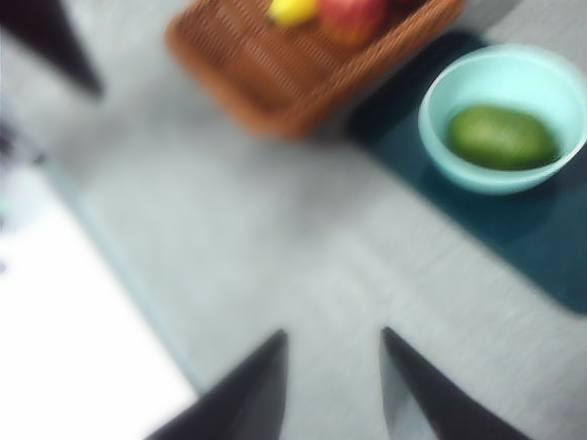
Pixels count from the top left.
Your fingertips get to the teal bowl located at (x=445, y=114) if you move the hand 0.096 meters right, 0.027 meters up and 0.292 meters forward.
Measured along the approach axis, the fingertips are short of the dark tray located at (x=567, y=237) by 0.221 meters.
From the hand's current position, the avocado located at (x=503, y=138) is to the right.
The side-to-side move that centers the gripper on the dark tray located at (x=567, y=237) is 0.179 meters right.
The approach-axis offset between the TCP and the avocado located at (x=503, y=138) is 0.237 meters.
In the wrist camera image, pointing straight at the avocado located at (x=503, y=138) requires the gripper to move up.
